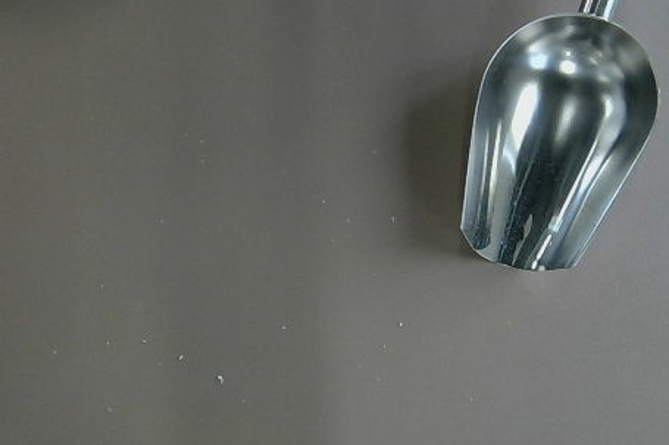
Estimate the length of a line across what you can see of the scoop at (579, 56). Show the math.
Real span ≈ 8.0 cm
Edges: (508, 38), (654, 75)
Apparent span = √((654 - 508)² + (75 - 38)²) = 151 px
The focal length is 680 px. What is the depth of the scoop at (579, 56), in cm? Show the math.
Depth = focal length · real span / apparent span = 680 · 8.0 / 151 = 36.0 cm
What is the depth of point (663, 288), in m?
0.41
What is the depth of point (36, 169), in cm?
41.5
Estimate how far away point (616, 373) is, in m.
0.41
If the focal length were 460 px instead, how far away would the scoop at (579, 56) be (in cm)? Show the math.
Depth = focal length · real span / apparent span = 460 · 8.0 / 151 = 24.4 cm
